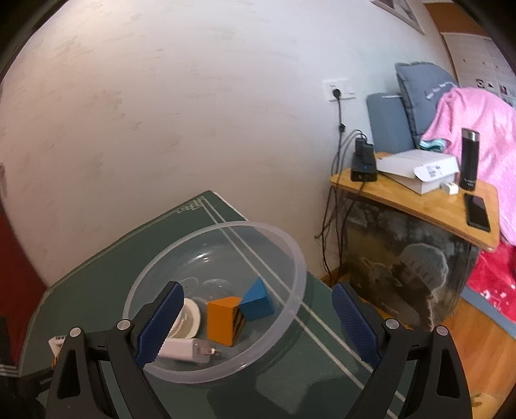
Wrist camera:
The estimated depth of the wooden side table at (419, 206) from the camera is 15.2 in.
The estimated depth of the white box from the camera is 14.8 in.
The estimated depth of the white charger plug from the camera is 5.4 in.
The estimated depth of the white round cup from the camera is 7.2 in.
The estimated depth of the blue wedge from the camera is 6.6 in.
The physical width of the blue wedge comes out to 1.1 in.
